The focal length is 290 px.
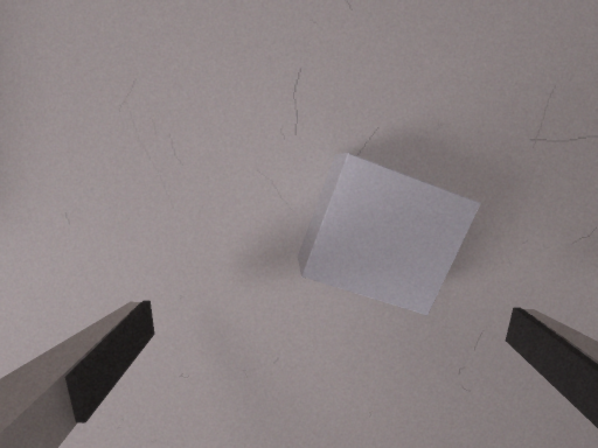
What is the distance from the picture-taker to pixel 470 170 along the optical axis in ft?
0.345

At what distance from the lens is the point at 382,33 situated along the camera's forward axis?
9.3 centimetres

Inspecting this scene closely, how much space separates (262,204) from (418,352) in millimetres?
90

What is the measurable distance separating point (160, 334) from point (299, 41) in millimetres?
116

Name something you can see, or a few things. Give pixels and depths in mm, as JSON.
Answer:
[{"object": "block", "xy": [384, 233], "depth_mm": 87}]

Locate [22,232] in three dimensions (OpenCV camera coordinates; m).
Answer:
(-0.095, 0.003, 0.098)

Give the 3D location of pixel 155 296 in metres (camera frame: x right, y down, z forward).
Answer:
(-0.053, 0.027, 0.107)

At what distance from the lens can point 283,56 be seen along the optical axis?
0.304 ft

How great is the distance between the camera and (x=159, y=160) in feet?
0.317

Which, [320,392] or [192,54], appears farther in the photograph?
[320,392]

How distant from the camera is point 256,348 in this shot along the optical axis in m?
0.114

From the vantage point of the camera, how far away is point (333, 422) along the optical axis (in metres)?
0.125

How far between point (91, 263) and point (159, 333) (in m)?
0.035

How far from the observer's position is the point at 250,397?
119 millimetres

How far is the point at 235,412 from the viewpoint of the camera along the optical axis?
120 millimetres

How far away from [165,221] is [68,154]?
0.037 metres
